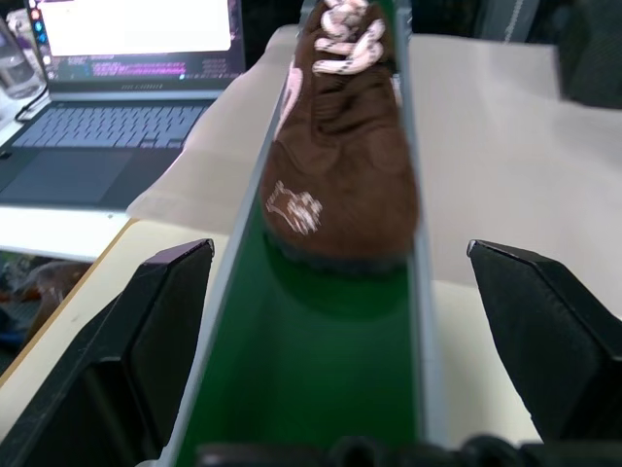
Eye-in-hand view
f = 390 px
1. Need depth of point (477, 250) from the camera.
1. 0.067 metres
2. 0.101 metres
2.
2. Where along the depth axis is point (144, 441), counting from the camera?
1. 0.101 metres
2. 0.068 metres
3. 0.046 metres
2.
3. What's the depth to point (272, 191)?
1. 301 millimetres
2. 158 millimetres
2.
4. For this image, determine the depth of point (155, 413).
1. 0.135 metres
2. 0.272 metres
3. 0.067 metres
3.
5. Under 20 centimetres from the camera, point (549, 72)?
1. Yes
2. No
2.
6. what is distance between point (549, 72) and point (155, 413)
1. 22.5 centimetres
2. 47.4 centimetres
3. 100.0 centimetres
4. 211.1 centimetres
2.
